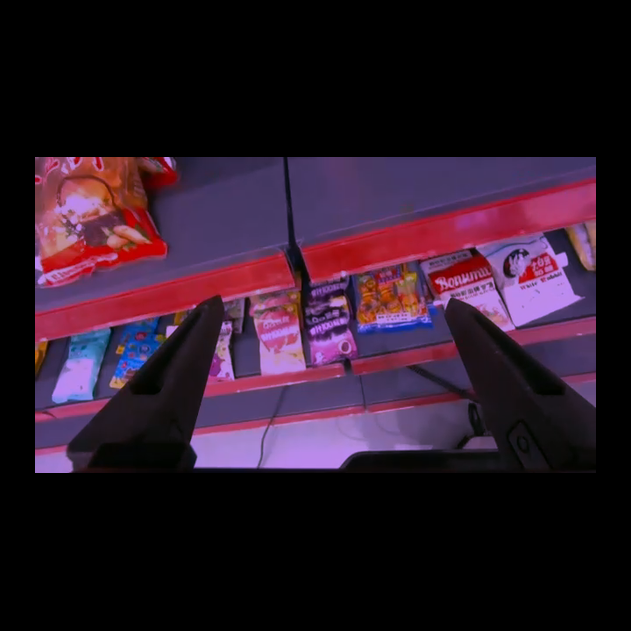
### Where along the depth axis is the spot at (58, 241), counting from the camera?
33.7 centimetres

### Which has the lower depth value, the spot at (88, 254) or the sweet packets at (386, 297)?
The spot at (88, 254)

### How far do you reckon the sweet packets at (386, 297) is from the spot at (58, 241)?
56.4 centimetres

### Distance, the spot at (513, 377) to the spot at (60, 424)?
127.4 centimetres

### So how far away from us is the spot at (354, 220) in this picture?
28.2 centimetres

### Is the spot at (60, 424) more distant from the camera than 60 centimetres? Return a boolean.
True

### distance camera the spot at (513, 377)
8.4 centimetres

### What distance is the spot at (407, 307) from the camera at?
63.4 centimetres

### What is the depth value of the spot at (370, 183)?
30.1 centimetres

